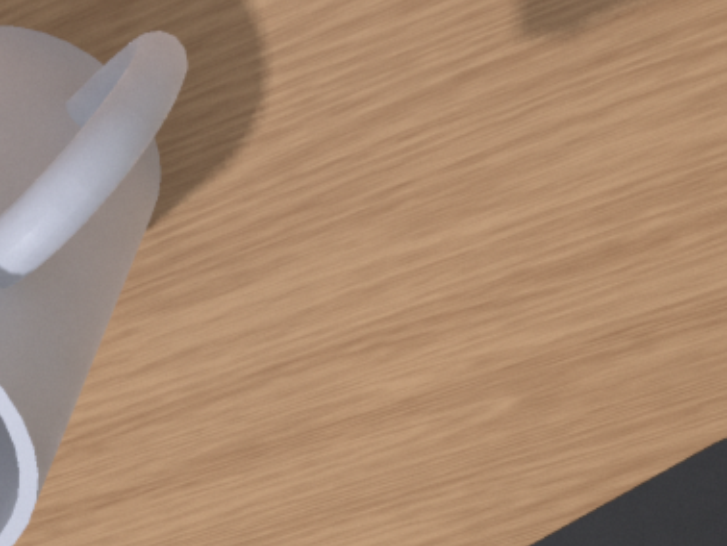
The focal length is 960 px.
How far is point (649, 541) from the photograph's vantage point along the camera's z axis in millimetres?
321

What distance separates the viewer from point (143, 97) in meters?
0.160

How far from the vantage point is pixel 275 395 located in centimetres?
28.9

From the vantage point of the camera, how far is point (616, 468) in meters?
0.304

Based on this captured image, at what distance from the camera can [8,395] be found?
0.150 metres

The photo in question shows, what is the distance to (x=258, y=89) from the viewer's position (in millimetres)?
237

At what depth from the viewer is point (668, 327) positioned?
274 millimetres

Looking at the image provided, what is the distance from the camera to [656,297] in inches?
10.58
